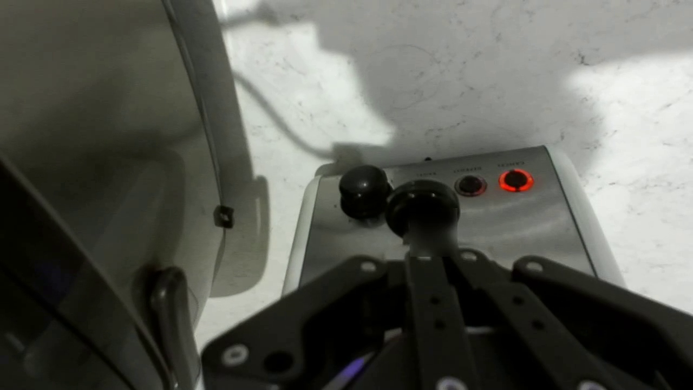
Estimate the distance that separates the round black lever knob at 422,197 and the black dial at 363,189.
Approximately 0.044 m

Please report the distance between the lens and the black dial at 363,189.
Approximately 0.201 m

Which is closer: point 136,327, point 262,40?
Point 136,327

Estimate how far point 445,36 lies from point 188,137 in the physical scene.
Approximately 0.134 m

